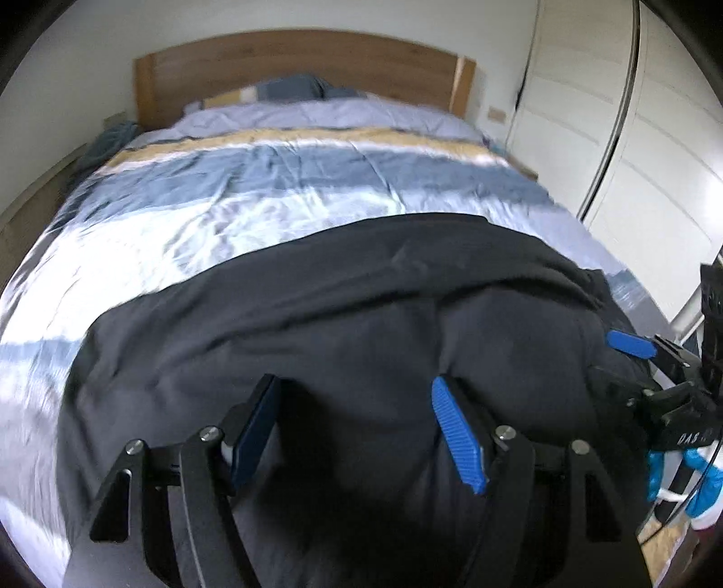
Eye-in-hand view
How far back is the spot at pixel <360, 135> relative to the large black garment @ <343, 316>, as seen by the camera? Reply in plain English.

The camera's distance to the spot at pixel <360, 135> is greater than its distance to the large black garment @ <343, 316> by 77.0 centimetres.

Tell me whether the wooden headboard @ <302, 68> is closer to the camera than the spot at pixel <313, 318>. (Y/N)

N

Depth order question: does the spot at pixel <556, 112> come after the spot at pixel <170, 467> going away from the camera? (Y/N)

Y

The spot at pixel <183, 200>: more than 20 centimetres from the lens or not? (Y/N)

Y

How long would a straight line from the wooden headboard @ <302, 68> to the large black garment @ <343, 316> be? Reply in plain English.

A straight line from the wooden headboard @ <302, 68> to the large black garment @ <343, 316> would be 147.5 centimetres long.

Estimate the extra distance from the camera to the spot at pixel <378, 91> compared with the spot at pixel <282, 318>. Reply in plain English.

Seen from the camera, the spot at pixel <378, 91> lies further off than the spot at pixel <282, 318> by about 104.0 centimetres.

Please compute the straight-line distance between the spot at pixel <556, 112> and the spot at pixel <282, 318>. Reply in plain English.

The estimated distance from the spot at pixel <282, 318> to the spot at pixel <556, 112> is 205.6 centimetres.

